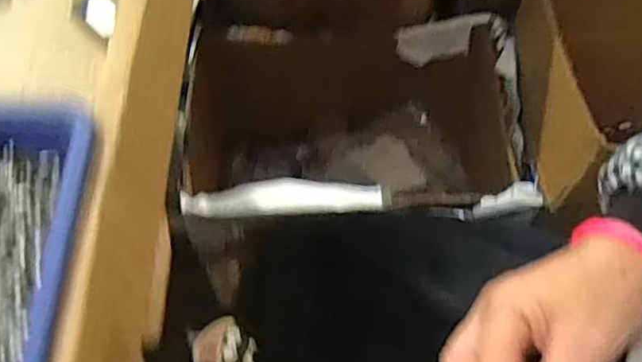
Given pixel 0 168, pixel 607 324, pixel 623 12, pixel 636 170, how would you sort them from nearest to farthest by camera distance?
pixel 0 168 → pixel 607 324 → pixel 636 170 → pixel 623 12

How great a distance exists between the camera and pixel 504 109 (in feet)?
2.468

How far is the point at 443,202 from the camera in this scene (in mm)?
685

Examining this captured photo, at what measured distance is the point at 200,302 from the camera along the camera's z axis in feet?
3.266

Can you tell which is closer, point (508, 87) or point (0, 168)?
point (0, 168)

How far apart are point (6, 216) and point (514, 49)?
72.6 cm

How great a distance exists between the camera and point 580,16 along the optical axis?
30.90 inches

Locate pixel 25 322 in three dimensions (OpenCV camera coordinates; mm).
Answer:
(-93, 44, 183)

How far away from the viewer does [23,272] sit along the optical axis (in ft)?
0.628

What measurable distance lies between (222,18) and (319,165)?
319 millimetres

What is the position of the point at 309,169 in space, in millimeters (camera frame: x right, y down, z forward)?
(-20, -21, 1012)

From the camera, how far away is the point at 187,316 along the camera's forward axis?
3.234 ft

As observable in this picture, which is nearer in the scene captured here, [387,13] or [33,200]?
[33,200]

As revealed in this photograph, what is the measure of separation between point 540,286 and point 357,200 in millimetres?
397

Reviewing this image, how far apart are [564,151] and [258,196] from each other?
1.180 ft

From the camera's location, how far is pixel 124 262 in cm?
20.5

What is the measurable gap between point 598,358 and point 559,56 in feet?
1.526

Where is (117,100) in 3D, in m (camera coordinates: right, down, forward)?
(-0.074, -0.029, 0.212)

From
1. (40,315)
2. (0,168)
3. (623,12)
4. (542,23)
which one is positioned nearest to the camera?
(40,315)

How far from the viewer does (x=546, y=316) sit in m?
0.271

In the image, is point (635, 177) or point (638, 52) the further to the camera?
point (638, 52)

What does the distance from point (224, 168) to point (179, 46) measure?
0.692 metres

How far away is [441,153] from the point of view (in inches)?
34.40
